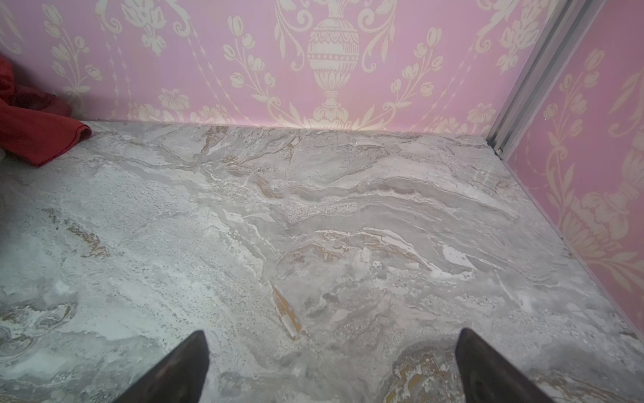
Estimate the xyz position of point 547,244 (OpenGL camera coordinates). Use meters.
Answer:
(0.263, -0.047, -0.285)

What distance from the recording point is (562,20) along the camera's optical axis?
1.115 feet

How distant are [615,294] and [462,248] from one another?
20.0cm

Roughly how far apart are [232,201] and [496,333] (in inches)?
12.04

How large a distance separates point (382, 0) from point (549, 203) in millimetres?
381

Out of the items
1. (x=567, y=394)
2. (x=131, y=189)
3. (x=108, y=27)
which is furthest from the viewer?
(x=108, y=27)

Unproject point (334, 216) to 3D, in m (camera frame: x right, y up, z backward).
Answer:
(0.016, -0.017, -0.309)

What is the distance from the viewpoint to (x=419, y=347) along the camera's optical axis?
0.690 ft

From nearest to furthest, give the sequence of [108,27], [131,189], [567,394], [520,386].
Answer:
[520,386]
[567,394]
[131,189]
[108,27]

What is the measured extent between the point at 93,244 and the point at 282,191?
0.207 meters

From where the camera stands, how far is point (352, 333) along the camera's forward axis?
0.217 m

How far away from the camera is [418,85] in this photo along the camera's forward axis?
42.2 centimetres

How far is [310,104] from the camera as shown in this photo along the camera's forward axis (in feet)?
1.474

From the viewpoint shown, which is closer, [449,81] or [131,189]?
[131,189]

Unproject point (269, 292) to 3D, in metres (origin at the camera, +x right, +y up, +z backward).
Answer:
(-0.049, -0.081, -0.241)

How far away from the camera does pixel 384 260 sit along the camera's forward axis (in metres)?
0.268

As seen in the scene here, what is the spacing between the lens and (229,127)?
1.439 ft

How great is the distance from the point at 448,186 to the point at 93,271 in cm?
42.2

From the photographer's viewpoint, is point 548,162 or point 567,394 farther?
point 548,162

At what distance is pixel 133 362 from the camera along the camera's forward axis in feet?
0.660

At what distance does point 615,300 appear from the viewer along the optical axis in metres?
0.290

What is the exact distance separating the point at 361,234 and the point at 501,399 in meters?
0.224

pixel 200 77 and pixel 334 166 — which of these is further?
pixel 200 77
